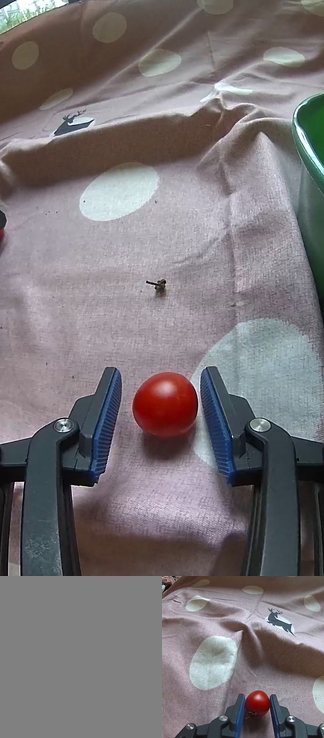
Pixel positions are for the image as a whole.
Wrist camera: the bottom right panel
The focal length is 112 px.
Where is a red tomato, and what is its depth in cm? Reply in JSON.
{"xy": [257, 702], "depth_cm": 10.9}
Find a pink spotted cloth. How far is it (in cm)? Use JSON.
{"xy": [185, 696], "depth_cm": 10.3}
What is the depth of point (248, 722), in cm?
11.8
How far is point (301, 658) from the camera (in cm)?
16.4
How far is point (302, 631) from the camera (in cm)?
22.7
